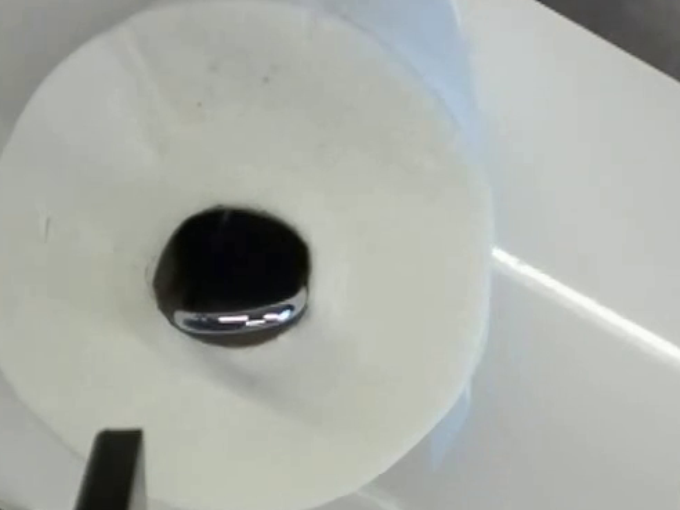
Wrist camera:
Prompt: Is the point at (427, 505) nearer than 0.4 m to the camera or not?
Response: No.

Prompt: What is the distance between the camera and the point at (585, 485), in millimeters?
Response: Estimated at 649 mm.

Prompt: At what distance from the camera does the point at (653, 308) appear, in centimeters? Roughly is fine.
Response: I'd estimate 63 cm.

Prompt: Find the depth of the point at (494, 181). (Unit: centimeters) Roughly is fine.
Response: 61 cm from the camera.

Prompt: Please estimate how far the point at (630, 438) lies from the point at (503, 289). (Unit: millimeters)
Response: approx 127 mm

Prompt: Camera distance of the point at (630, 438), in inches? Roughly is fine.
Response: The camera is 25 in from the point at (630, 438).

